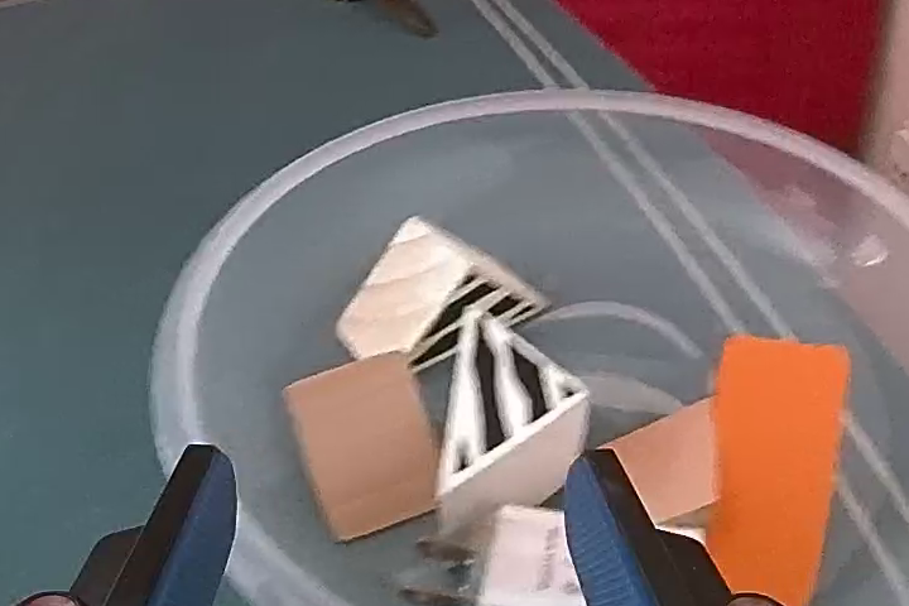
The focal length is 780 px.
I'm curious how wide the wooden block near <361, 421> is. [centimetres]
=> The wooden block near <361, 421>: about 3.1 centimetres.
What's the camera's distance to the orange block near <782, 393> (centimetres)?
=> The camera is 15.4 centimetres from the orange block near <782, 393>.
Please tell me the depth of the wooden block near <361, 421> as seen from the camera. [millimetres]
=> Looks like 178 millimetres.
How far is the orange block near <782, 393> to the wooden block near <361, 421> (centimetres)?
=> About 9.6 centimetres.
